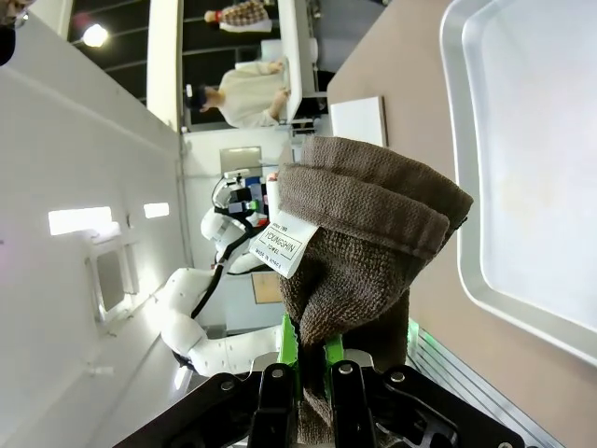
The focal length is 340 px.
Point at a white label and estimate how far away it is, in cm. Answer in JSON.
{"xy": [278, 246], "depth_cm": 12.2}
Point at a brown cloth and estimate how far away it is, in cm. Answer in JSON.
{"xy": [386, 212], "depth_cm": 10.6}
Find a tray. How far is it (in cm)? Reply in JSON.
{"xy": [519, 58], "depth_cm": 25.8}
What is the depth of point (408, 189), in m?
0.111
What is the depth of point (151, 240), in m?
4.091
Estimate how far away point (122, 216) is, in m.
3.309
